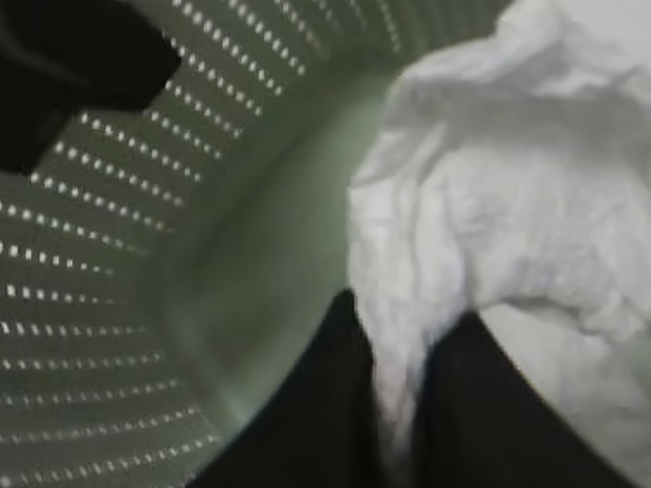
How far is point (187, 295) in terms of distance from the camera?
0.316 m

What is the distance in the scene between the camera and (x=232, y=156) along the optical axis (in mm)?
315

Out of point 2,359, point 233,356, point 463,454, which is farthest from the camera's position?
point 233,356

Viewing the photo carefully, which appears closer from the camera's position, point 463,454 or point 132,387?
point 463,454

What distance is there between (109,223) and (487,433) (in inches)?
9.16

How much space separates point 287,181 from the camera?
1.058 feet

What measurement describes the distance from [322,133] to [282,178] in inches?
0.89

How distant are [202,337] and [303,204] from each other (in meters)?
0.060

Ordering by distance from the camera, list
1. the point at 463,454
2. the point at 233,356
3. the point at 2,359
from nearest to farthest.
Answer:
the point at 463,454 < the point at 2,359 < the point at 233,356

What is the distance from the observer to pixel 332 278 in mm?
312

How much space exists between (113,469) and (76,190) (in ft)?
0.297

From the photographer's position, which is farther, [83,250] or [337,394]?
[83,250]

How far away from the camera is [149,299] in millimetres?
308

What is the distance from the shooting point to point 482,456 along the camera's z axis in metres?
0.080

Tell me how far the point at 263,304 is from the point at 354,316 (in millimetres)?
207

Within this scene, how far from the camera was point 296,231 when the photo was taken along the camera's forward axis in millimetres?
320

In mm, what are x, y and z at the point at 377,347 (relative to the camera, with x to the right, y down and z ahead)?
(6, 12, 103)

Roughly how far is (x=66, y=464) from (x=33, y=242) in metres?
0.075

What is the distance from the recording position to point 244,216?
322 mm

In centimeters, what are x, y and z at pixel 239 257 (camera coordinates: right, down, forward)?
(-3.2, 0.5, 32.1)

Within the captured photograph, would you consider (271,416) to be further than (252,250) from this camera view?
No

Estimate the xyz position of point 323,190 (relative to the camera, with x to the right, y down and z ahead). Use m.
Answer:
(-0.001, -0.020, 0.319)

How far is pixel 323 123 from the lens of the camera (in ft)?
1.048
